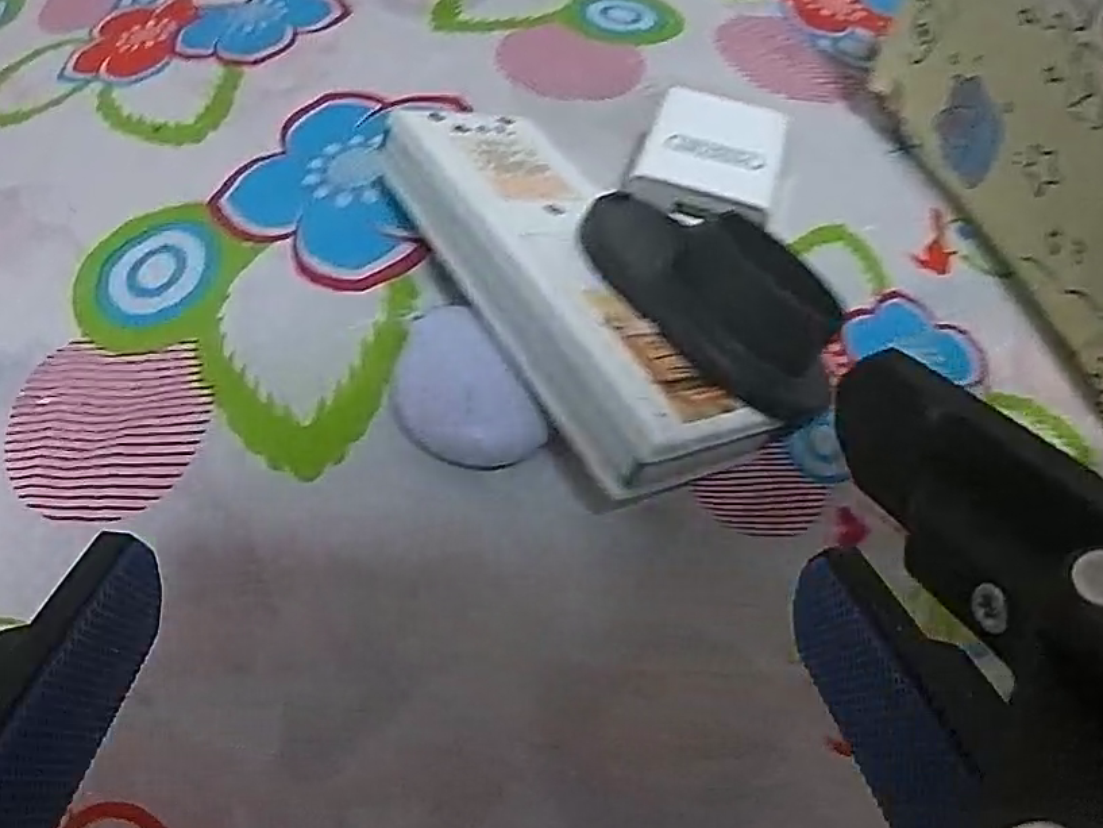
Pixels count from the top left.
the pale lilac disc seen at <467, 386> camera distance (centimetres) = 18
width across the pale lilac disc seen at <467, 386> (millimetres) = 28
